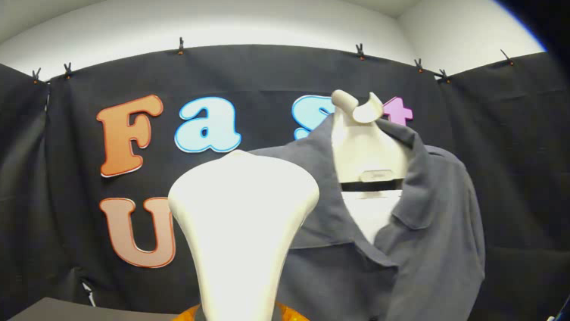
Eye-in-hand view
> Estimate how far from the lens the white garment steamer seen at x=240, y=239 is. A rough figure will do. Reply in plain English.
12 centimeters, roughly.
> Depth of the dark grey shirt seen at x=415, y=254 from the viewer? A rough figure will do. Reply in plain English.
The dark grey shirt seen at x=415, y=254 sits about 28 centimeters away.
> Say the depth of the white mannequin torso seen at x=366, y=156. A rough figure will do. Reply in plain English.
Roughly 32 centimeters from the viewpoint.
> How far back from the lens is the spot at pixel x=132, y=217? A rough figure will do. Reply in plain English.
I'd estimate 84 centimeters.
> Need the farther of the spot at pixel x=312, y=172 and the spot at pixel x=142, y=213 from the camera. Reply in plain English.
The spot at pixel x=142, y=213 sits farther back.
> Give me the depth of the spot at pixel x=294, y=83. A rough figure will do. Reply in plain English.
It's roughly 101 centimeters from the lens.
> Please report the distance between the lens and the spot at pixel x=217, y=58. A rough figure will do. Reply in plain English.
Close to 96 centimeters.
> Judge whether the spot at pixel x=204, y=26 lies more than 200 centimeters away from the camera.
No
